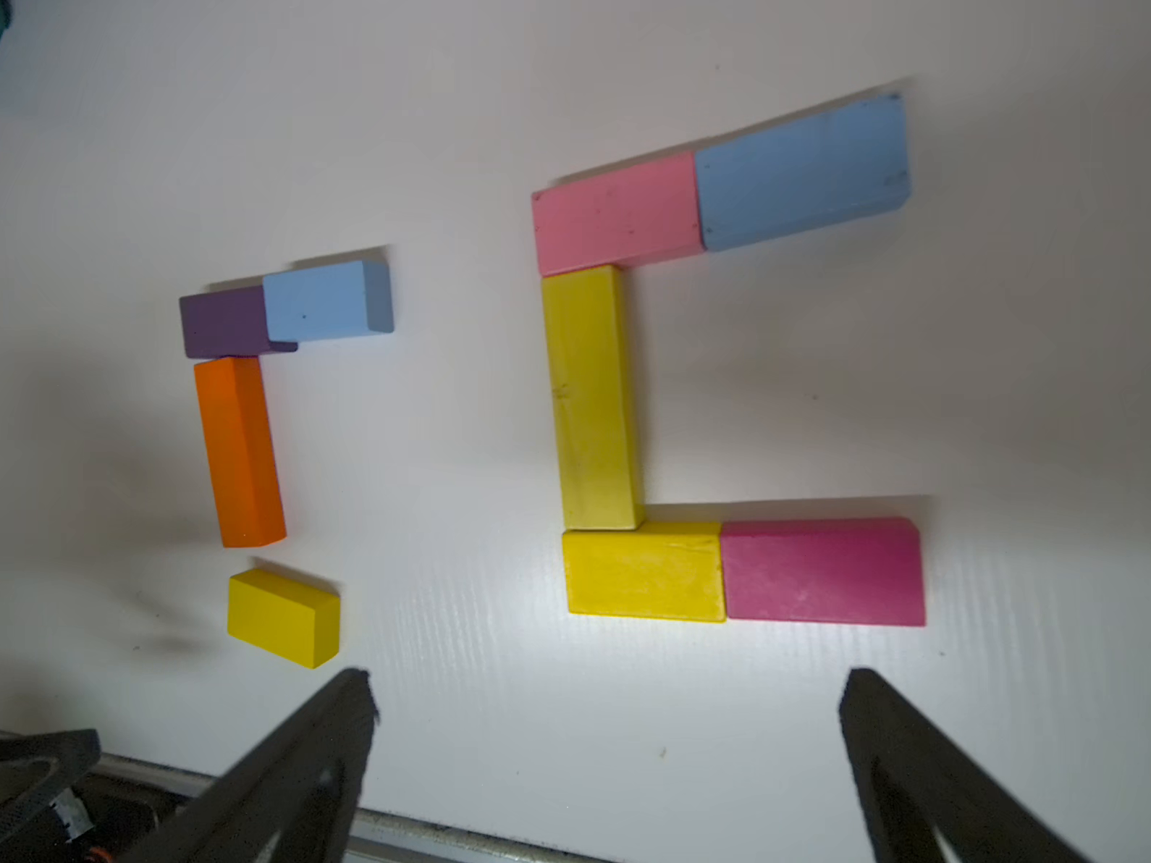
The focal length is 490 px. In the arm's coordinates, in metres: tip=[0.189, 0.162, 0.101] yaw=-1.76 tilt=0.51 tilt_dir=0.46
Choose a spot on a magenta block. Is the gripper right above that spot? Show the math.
Magenta block: pixel (824, 571)
Spot straight below the gripper: (675, 566)
Gap right in the image ≈ 0.049 m
Gap up in the image ≈ 0.004 m
Image right, in the arm's axes = (cos(yaw), sin(yaw)) = (cos(-1.76), sin(-1.76)) = (-0.188, -0.982)
Image up, in the arm's axes = (-sin(yaw), cos(yaw)) = (0.982, -0.188)
Move = gap right · image right + gap up · image up = 0.049 · (-0.188, -0.982) + 0.004 · (0.982, -0.188) = (-0.005, -0.049) m
New position = tip + move = (0.189, 0.162) + (-0.005, -0.049) = (0.184, 0.113) m
Distance to move = √((-0.005)² + (-0.049)²) = 0.049 m
Lined up (within 0.02 m)? 0.049 ≥ 0.02, so no
